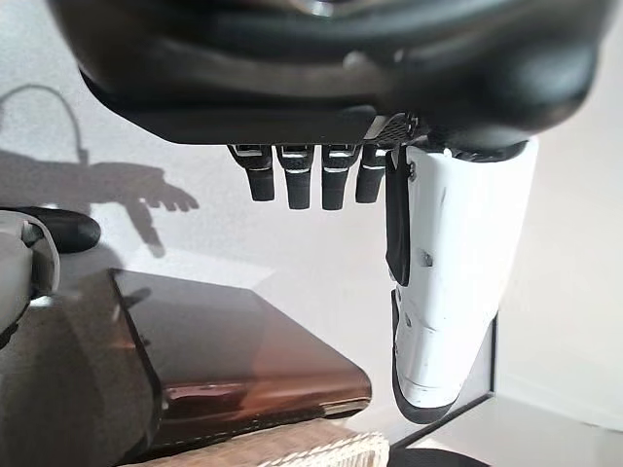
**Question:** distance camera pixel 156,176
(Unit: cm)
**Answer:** About 58.9 centimeters.

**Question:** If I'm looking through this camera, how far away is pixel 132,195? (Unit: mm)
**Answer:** About 567 millimeters.

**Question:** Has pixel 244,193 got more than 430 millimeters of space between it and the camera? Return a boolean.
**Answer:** True

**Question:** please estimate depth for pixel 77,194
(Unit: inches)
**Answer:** About 20.3 inches.

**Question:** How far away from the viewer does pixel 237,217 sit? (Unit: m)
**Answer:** About 0.698 meters.

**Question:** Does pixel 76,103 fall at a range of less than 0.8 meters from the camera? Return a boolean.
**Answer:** True

